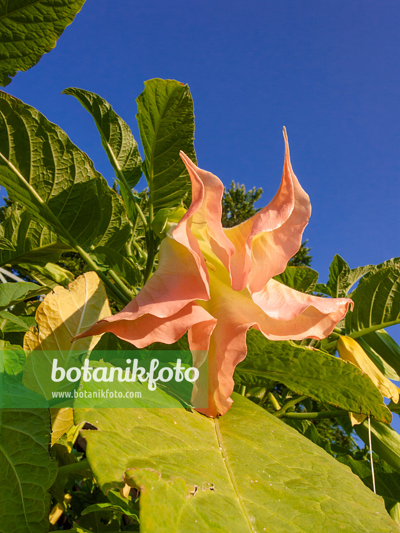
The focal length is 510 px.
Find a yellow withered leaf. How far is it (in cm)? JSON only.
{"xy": [61, 332], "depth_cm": 36.8}
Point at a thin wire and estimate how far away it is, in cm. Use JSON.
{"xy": [371, 453], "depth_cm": 42.0}
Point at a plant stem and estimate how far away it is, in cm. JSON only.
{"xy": [150, 244], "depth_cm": 46.0}
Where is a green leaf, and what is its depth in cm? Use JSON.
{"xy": [311, 375], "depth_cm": 38.5}
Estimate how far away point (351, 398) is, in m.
0.382
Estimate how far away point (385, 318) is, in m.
0.570
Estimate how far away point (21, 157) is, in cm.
41.8
